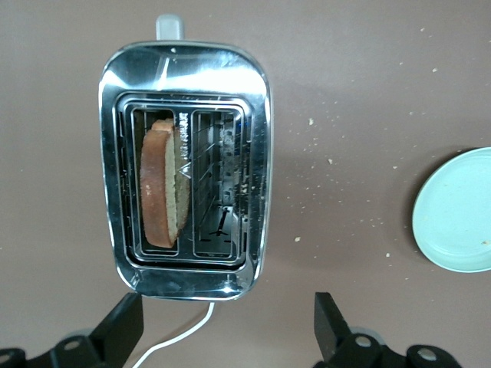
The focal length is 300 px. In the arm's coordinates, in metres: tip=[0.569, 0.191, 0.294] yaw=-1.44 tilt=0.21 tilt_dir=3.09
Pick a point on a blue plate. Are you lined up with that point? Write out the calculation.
Blue plate: at (453, 207)
Going straight down, the gripper lands at: (241, 216)
Error right in the image ~ 0.316 m
Error up in the image ~ -0.060 m (as if seen from straight overhead; perspective puts the point's pixel above the landing spot)
Image right, in the arm's axes = (cos(yaw), sin(yaw)) = (cos(-1.44), sin(-1.44)) = (0.130, -0.991)
Image up, in the arm's axes = (-sin(yaw), cos(yaw)) = (0.991, 0.130)
Move = error right * image right + error up * image up = 0.316 * (0.130, -0.991) + (-0.060) * (0.991, 0.130) = (-0.018, -0.321) m
Target = tip + move = (0.569, 0.191) + (-0.018, -0.321) = (0.551, -0.130) m
Distance to move = sqrt((-0.018)**2 + (-0.321)**2) = 0.322 m
Lined up (within 0.02 m)? 0.322 >= 0.02, so no
